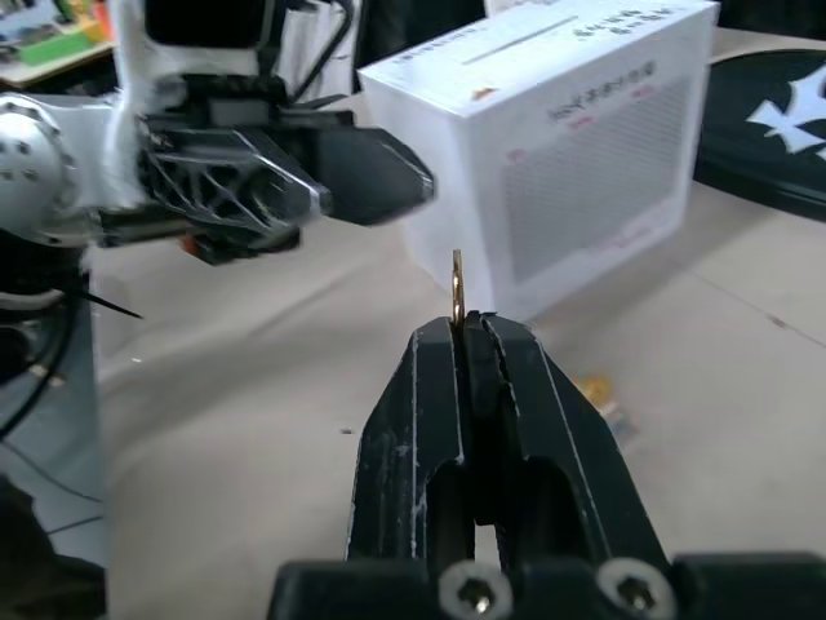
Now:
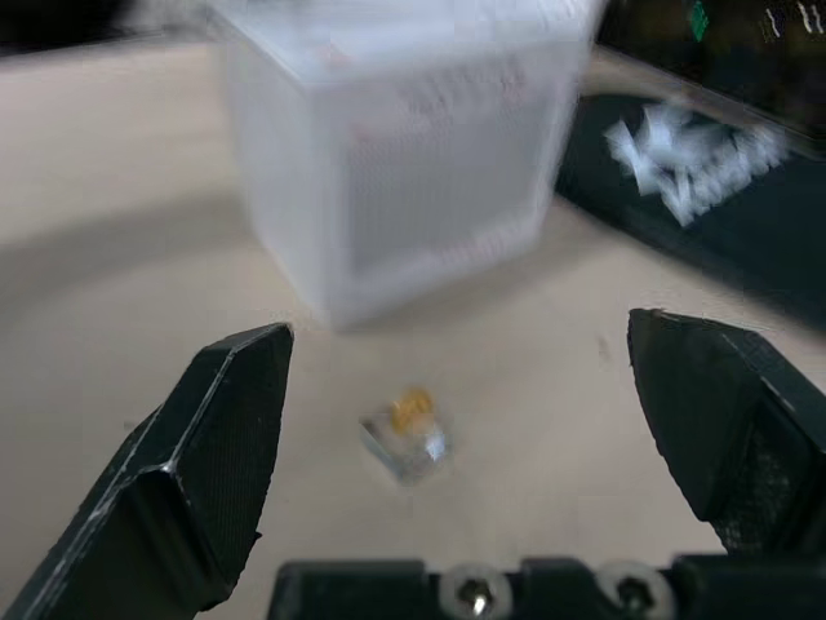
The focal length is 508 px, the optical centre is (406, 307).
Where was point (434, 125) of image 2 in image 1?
[574, 130]
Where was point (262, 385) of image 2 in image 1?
on the gripper
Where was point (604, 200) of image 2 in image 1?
[752, 173]
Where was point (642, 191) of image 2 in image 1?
[792, 161]
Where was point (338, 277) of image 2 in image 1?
[500, 282]
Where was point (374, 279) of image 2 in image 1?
[532, 281]
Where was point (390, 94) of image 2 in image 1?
[532, 110]
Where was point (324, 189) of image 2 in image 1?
[483, 203]
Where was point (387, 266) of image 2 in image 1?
[542, 267]
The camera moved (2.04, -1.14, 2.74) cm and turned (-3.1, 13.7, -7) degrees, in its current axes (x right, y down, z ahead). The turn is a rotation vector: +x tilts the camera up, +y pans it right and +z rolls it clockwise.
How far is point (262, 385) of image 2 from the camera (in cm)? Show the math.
Same point in image 1: it moves with the camera, so can't triangulate
Depth by eye ≈ 8.6 cm
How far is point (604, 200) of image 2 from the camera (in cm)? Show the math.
Same point in image 1: (752, 173)
Lens distortion: small
Corrected for the turn = (752, 173) rotated by (3.1, -13.7, 7) degrees = (613, 193)
Disparity in x = 613 − 604 = 9 px, too small to triangulate
Depth by eye ≈ 35.5 cm
